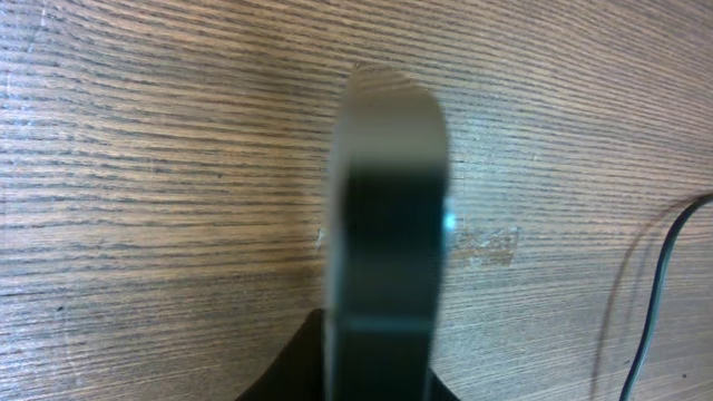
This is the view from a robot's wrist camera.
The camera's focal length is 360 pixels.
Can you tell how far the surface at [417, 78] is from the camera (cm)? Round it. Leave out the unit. 11
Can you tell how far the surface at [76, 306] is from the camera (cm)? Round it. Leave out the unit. 9
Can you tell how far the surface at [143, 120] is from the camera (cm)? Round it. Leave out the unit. 9
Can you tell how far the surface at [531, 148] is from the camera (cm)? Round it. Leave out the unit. 14
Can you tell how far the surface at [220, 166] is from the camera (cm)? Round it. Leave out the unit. 10
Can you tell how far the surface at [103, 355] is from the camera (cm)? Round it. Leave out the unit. 10
